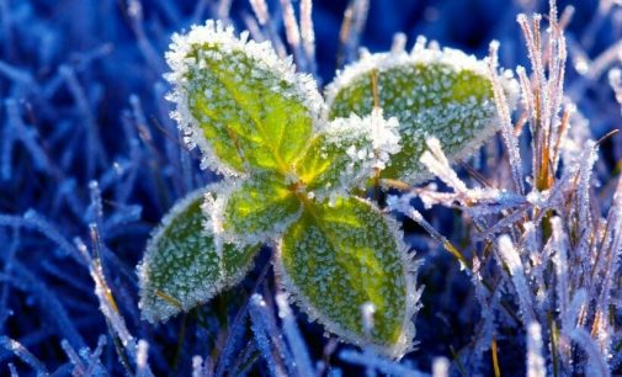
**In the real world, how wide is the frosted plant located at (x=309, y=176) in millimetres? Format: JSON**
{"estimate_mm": 39}

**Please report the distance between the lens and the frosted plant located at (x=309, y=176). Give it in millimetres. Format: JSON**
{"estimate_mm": 120}

